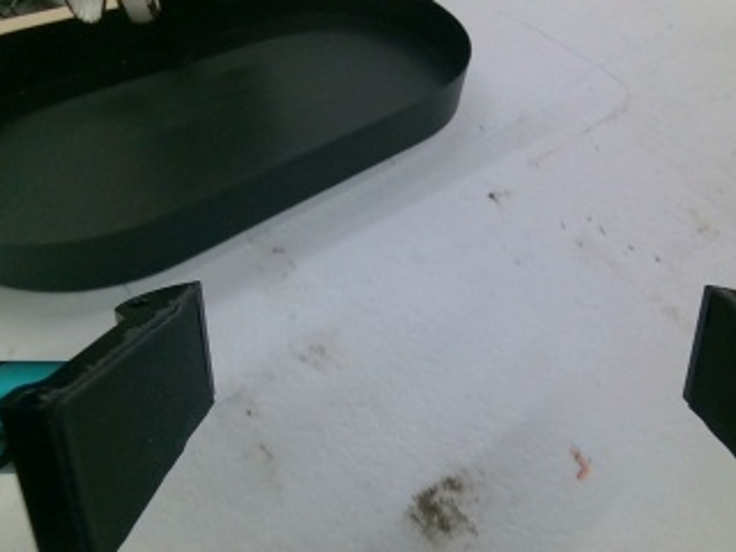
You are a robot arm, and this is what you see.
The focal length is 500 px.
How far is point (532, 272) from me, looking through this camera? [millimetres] 230
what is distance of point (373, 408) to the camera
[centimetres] 18.7
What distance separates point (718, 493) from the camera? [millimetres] 175
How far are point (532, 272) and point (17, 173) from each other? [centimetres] 24.6
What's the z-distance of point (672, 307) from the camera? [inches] 8.8
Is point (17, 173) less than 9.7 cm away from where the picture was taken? nope
